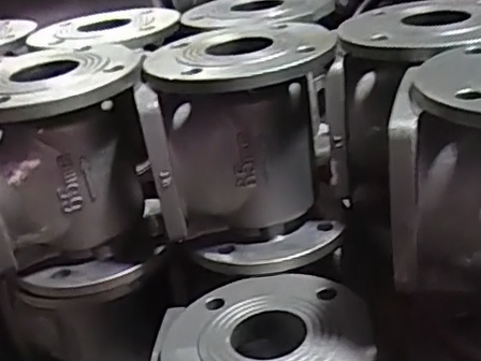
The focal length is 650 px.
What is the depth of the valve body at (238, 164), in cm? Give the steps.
Edge pixels: (243, 24), (242, 276)
Real size: about 24.1 cm
Size in pixels = sqrt((243 - 242)^2 + (276 - 24)^2) = 252 px
Depth = focal length * real size / size in pixels = 650 * 24.1 / 252 = 62.2 cm
